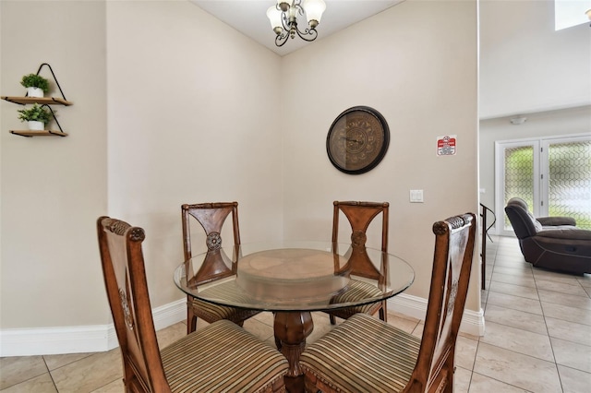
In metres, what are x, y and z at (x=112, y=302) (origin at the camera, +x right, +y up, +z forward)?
(-0.71, -0.41, 0.99)

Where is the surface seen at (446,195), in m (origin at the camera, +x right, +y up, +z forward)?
(1.27, 0.01, 2.15)

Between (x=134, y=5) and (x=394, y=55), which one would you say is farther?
(x=394, y=55)

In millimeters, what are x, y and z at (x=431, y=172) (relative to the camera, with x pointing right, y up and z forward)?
(1190, 214, 2225)

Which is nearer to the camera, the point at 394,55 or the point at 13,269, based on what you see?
the point at 13,269

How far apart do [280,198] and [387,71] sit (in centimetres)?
183

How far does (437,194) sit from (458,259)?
1433 mm

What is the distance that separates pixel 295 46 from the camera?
305 cm

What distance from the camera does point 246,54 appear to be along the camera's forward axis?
2.85 m

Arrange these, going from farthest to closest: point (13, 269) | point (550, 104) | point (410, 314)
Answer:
point (550, 104)
point (410, 314)
point (13, 269)

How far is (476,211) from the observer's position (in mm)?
2033

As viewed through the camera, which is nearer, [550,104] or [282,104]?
[282,104]

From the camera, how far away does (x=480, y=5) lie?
2.62m

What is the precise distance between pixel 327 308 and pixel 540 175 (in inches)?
274

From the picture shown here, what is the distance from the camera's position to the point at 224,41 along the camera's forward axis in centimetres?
264

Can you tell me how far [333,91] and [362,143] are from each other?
0.70m

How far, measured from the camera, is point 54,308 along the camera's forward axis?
72.9 inches

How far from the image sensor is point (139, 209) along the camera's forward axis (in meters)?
2.03

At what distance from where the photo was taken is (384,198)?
97.6 inches

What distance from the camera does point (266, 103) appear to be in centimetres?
311

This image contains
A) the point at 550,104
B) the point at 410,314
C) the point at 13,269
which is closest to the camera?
the point at 13,269

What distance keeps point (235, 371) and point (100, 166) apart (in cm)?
174

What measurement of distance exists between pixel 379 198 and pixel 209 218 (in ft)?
5.24
